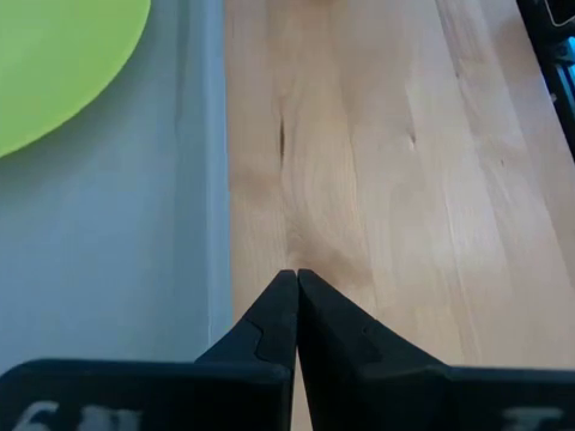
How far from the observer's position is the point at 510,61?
1.052 feet

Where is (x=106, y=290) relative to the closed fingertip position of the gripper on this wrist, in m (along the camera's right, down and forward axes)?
(-0.076, 0.011, 0.045)

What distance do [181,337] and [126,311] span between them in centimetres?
2.5

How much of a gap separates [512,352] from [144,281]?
0.202 m

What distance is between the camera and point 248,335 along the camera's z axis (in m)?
0.066

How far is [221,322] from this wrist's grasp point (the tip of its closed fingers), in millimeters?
71

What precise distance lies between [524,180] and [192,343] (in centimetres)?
24.7

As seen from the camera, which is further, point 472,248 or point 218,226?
point 472,248

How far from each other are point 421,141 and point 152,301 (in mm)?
190

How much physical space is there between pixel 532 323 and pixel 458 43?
0.206 metres

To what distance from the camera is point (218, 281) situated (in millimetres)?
174

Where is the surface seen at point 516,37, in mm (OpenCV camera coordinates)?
(188, -147, 335)

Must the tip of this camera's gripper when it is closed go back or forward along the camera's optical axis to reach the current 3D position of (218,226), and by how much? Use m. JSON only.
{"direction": "forward", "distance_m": 0.070}

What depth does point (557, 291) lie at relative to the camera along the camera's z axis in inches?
9.98

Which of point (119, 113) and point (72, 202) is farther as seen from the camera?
point (119, 113)

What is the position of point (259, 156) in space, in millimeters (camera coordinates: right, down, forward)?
(-16, -32, 206)

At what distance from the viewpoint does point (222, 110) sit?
199 millimetres

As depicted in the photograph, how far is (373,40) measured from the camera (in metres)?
0.272

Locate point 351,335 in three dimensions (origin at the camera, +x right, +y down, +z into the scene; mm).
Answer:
(11, 21, 68)

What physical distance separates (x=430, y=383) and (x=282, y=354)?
27 mm

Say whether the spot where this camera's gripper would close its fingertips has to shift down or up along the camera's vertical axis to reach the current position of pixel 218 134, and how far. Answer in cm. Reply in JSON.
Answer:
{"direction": "up", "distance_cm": 6.0}

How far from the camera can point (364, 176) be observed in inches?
8.99

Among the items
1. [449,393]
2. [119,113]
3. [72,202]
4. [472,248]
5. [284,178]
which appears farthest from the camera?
[472,248]

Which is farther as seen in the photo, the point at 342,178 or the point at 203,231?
the point at 342,178

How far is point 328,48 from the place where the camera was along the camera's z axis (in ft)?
0.832

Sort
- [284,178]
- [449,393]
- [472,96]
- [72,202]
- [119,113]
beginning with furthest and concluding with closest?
[472,96] → [284,178] → [119,113] → [72,202] → [449,393]

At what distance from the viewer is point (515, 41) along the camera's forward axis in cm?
33.3
